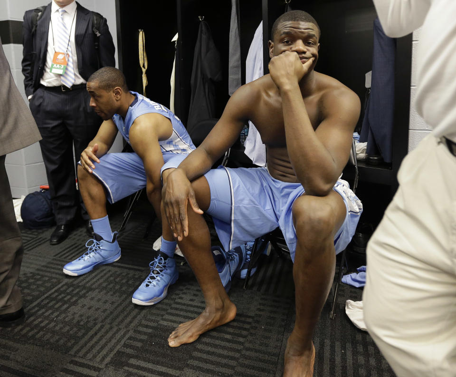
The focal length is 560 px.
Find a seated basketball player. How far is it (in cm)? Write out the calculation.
Position in the image: (273, 190)
Edge pixels: (284, 375), (307, 13)
Span in the image = sqrt((307 - 284)^2 + (375 - 13)^2) = 363 px
Actual span ≈ 154.8 cm
Depth = focal length * actual span / span in the image = 560 * 154.8 / 363 = 238.8 cm
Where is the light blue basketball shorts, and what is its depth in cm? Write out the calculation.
Position in the image: (264, 206)
Edge pixels: (162, 169), (357, 220)
Span in the image = sqrt((357 - 162)^2 + (220 - 169)^2) = 202 px
Actual span ≈ 89.1 cm
Depth = focal length * actual span / span in the image = 560 * 89.1 / 202 = 247.0 cm
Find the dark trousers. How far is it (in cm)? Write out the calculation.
Position in the image: (60, 141)
Edge pixels: (59, 88), (66, 223)
Span in the image = sqrt((66 - 59)^2 + (223 - 88)^2) = 135 px
Actual span ≈ 85.1 cm
Depth = focal length * actual span / span in the image = 560 * 85.1 / 135 = 353.0 cm
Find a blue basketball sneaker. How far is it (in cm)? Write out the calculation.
Position in the image: (94, 256)
Edge pixels: (65, 273), (117, 242)
Span in the image = sqrt((117 - 65)^2 + (273 - 242)^2) = 61 px
Actual span ≈ 33.0 cm
Depth = focal length * actual span / span in the image = 560 * 33.0 / 61 = 303.0 cm
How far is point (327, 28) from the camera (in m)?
3.479
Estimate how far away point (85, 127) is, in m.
3.497
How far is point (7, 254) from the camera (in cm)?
242.4
